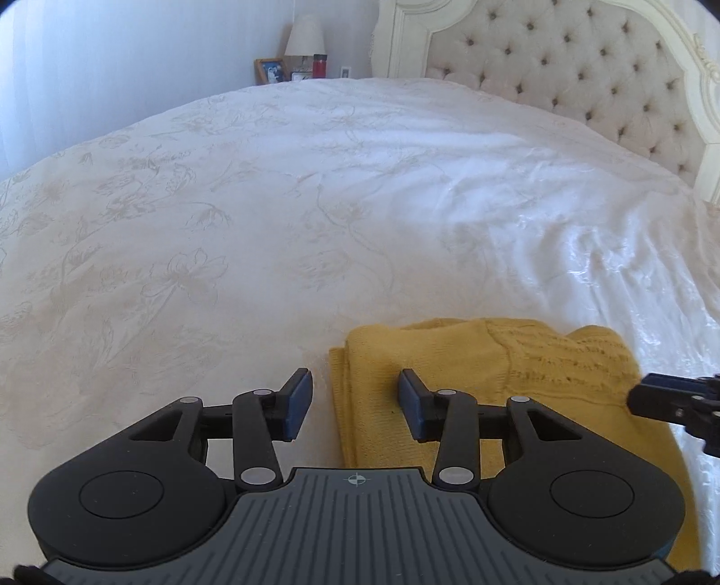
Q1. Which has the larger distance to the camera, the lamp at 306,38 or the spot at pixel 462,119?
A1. the lamp at 306,38

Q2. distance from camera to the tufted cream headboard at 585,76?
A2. Its depth is about 832mm.

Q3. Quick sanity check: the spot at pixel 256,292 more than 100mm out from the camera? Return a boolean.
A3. true

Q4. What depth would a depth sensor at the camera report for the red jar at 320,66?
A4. Roughly 1143mm.

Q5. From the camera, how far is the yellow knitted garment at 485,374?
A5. Approximately 155mm.

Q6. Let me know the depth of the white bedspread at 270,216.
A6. Depth: 283mm.

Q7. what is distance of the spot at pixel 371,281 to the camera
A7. Approximately 239mm.

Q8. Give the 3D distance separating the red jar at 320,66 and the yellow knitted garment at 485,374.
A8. My estimate is 1428mm.

